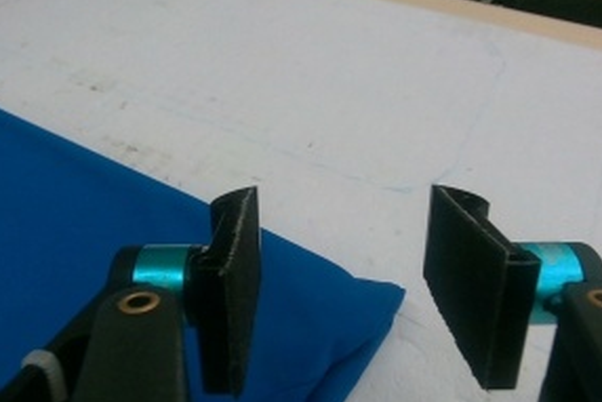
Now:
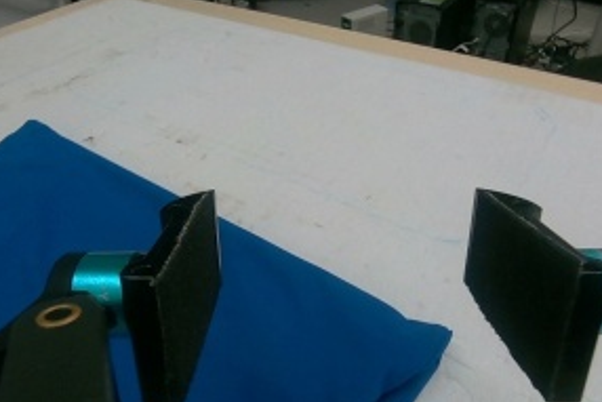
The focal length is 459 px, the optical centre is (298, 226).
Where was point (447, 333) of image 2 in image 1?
[399, 292]
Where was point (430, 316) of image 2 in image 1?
[381, 273]
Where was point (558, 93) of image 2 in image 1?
[507, 27]
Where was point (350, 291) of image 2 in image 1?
[292, 251]
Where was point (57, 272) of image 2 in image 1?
on the gripper
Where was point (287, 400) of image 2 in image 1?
hidden
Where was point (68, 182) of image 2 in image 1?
out of view
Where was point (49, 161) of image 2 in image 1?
out of view
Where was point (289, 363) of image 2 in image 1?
hidden
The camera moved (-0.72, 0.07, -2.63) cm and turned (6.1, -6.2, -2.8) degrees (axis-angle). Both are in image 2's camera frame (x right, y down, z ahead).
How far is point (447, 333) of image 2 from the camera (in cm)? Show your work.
In image 1: (399, 292)
Lens distortion: small
With the camera's turn undone = (399, 292) rotated by (-6.1, 6.2, 2.8) degrees = (451, 352)
Parallax in y = 352 - 333 = 19 px
Pixels from centre = 352 - 226 = 126 px
Depth = (focal length · move down - pixels from centre · move ahead) / parallax = (459 · 0.07 - 126 · (-2.63)) / 19 = (32.13 - (-331.38)) / 19 = 363.51 / 19 = 19.1 cm
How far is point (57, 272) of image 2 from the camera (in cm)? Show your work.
In image 1: it moves with the camera, so can't triangulate
Depth ≈ 8.0 cm
